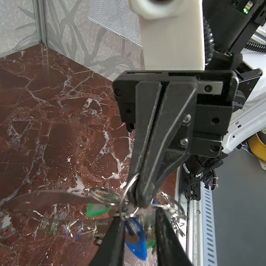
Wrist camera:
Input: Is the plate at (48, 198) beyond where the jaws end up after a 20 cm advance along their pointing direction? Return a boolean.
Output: False
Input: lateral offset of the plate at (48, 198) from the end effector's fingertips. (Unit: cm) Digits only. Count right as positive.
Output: -19.7
